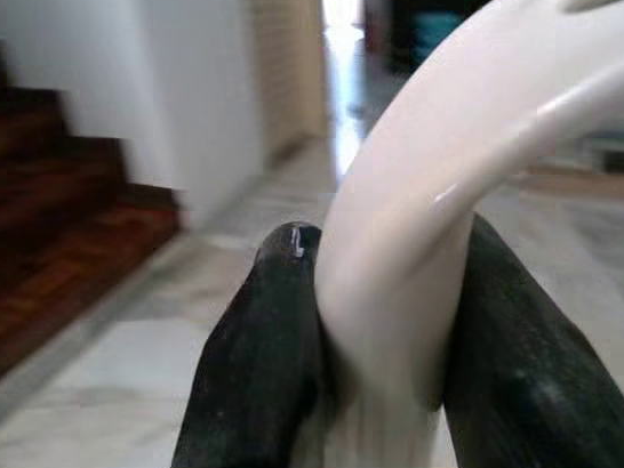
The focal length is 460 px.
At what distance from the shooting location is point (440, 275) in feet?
0.19

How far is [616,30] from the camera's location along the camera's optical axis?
0.07 metres

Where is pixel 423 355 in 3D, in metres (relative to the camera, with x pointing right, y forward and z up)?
(0.015, 0.065, -0.017)

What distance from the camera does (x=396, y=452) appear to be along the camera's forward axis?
0.08m

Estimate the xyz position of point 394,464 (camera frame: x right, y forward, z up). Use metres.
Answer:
(0.015, 0.084, -0.041)

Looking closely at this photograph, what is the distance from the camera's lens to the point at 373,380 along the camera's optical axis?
0.07 meters

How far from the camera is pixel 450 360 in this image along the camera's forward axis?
66 mm

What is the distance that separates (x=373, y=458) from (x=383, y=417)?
1.3cm

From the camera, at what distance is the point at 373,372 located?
0.07 meters

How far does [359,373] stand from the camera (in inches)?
2.69

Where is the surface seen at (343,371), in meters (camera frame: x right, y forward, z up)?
(0.005, 0.069, -0.020)

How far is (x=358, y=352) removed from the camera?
66 millimetres

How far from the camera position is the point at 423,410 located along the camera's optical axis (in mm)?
75
